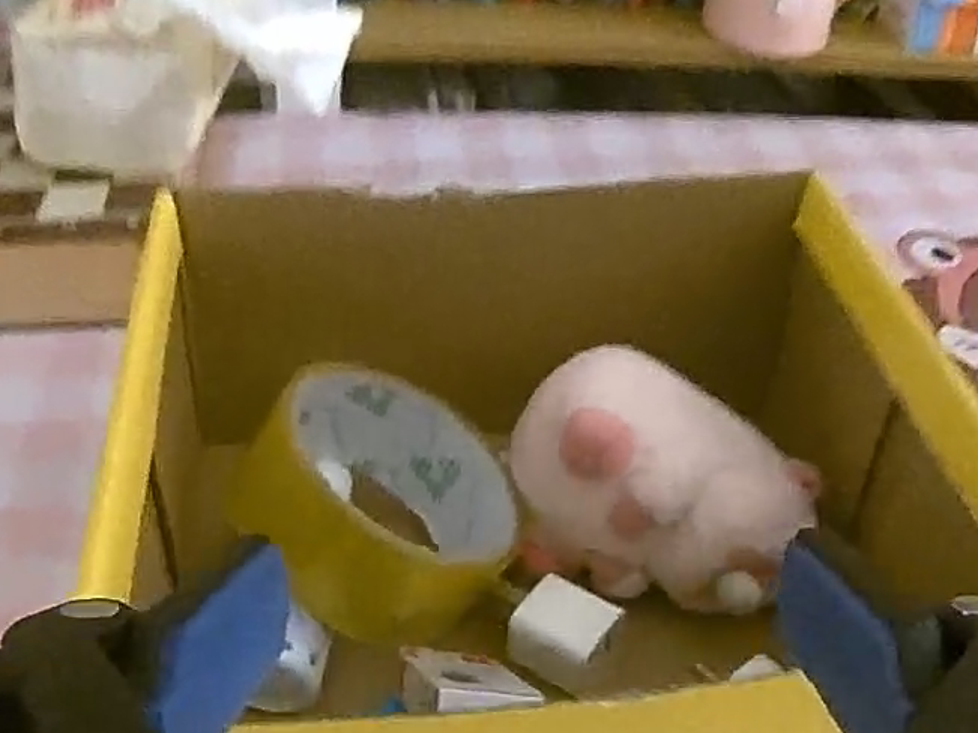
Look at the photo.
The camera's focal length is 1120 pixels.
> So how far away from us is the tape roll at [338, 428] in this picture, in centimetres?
In camera coordinates, the tape roll at [338, 428] has a depth of 38.1 centimetres.
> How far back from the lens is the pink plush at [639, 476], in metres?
Seen from the camera, the pink plush at [639, 476] lies at a depth of 0.345 metres.
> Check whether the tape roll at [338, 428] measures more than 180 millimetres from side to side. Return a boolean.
false
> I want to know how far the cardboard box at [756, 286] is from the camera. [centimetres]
The cardboard box at [756, 286] has a depth from the camera of 42.2 centimetres.
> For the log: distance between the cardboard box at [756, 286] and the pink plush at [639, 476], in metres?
The cardboard box at [756, 286] and the pink plush at [639, 476] are 0.110 metres apart.
